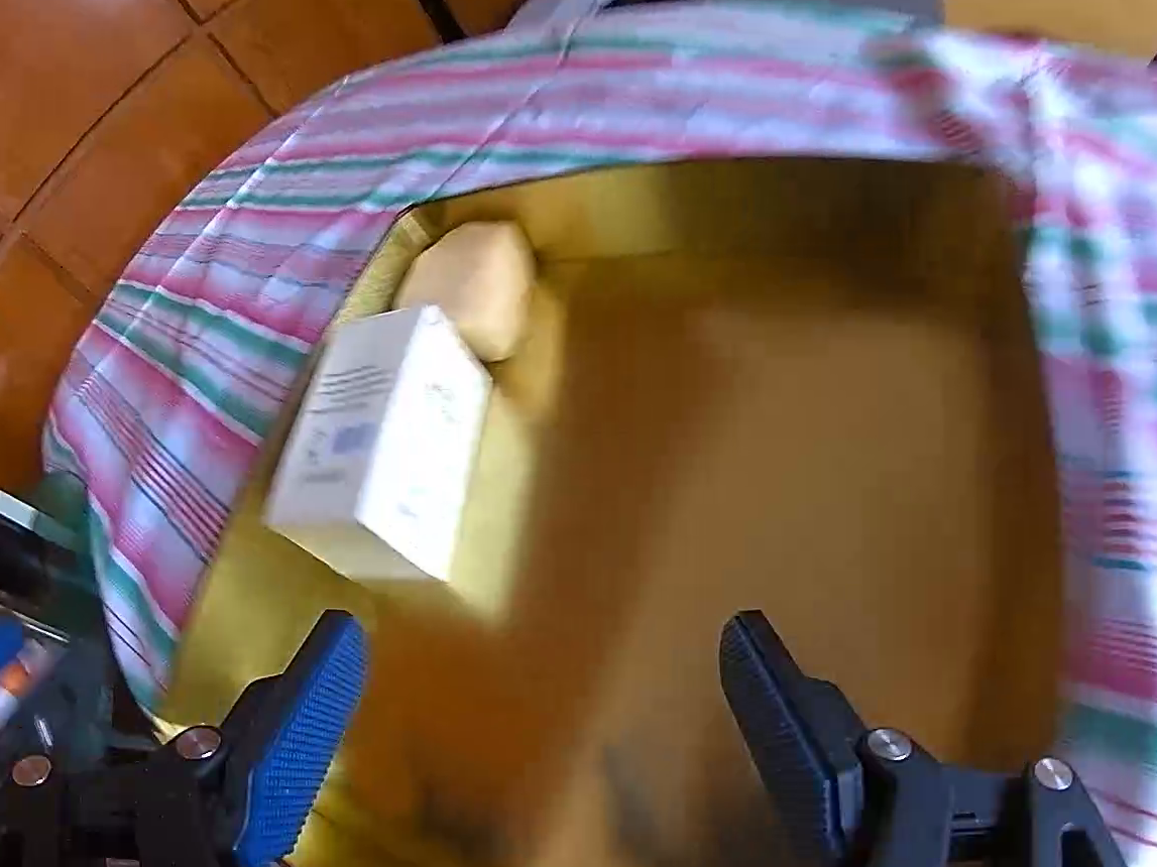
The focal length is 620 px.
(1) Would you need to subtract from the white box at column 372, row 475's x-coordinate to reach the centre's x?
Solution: no
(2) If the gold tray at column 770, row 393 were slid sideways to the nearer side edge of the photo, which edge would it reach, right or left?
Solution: right
